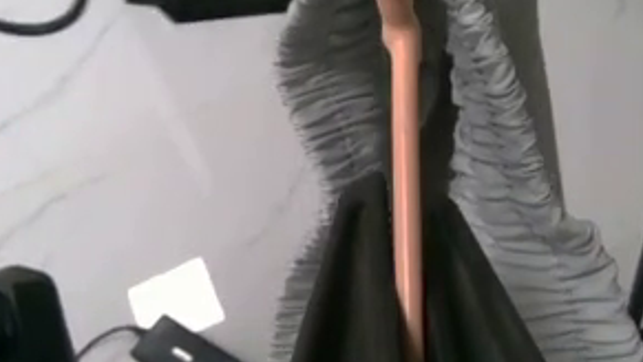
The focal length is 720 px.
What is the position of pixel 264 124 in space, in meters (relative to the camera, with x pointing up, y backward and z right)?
(0.129, -1.644, -0.130)

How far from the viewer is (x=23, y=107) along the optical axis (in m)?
1.843

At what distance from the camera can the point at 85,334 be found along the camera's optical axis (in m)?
1.387

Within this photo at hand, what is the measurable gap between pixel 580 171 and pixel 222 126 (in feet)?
2.609

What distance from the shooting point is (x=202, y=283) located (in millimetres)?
1410

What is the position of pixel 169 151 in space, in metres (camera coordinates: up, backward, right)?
(0.069, -1.652, -0.350)

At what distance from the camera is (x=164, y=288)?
1.420 meters

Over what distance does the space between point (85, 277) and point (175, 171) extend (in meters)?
0.306

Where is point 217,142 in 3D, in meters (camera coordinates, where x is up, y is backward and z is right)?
(0.089, -1.638, -0.235)

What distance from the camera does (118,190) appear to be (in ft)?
5.264

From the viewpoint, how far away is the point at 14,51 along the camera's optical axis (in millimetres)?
1999

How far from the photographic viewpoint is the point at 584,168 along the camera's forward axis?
139.4cm

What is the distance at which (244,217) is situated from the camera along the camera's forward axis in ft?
4.897

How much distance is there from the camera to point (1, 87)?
191.1cm

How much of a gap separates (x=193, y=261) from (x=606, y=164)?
2.783 feet
